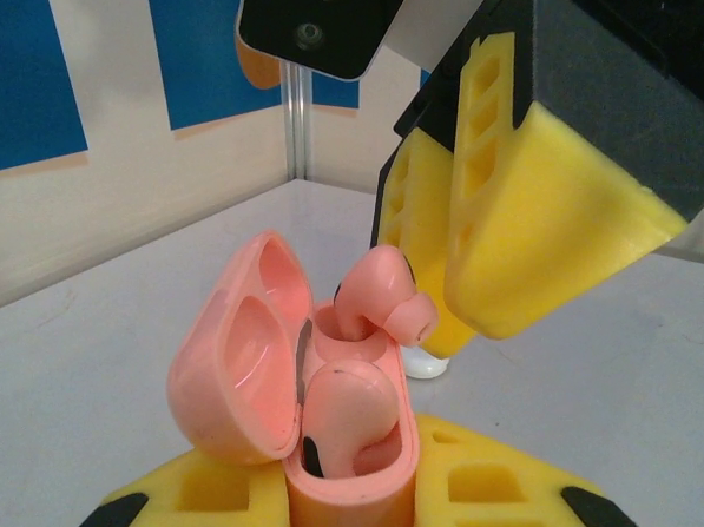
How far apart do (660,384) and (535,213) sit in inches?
15.56

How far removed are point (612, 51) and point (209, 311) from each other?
90 millimetres

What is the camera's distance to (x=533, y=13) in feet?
0.288

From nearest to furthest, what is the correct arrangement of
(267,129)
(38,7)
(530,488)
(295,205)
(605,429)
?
(530,488) < (605,429) < (38,7) < (295,205) < (267,129)

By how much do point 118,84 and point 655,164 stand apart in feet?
2.063

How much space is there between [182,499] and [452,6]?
138mm

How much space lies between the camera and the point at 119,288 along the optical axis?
513mm

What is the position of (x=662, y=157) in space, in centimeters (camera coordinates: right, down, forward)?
(5.7, -1.9, 8.5)

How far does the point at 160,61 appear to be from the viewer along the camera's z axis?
0.613m

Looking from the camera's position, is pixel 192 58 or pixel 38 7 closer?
pixel 38 7

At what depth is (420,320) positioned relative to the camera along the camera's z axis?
9.0cm

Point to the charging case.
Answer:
(235, 364)

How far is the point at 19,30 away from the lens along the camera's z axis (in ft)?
1.534

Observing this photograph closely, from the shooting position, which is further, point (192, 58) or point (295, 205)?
point (295, 205)

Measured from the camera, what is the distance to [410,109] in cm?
15.3

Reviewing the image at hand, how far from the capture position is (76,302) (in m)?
0.488

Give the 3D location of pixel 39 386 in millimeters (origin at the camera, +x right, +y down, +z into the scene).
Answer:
(-259, 102, 376)

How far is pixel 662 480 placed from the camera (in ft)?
1.001
